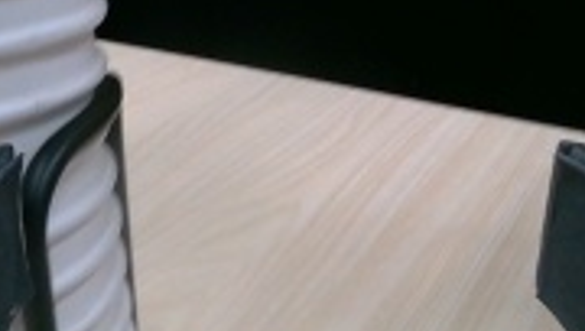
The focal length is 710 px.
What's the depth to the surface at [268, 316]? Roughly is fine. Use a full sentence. The camera's distance to the surface at [268, 316] comes out to 30cm.
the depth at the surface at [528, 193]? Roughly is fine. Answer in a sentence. In camera coordinates, the surface at [528, 193] has a depth of 41cm.
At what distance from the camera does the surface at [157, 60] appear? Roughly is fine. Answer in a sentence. By my estimate, the surface at [157, 60] is 62cm from the camera.
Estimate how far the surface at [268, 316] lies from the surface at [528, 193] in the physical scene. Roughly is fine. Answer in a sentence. The distance separating the surface at [528, 193] and the surface at [268, 316] is roughly 19cm.
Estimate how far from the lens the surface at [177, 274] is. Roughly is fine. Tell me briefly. The surface at [177, 274] lies at roughly 32cm from the camera.
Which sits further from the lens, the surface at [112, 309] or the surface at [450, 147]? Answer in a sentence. As for the surface at [450, 147] and the surface at [112, 309], the farther away is the surface at [450, 147].
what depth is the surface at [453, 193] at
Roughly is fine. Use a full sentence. The camera's distance to the surface at [453, 193] comes out to 41cm.
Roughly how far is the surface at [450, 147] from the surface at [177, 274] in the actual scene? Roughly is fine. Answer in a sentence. The distance of the surface at [450, 147] from the surface at [177, 274] is about 22cm.
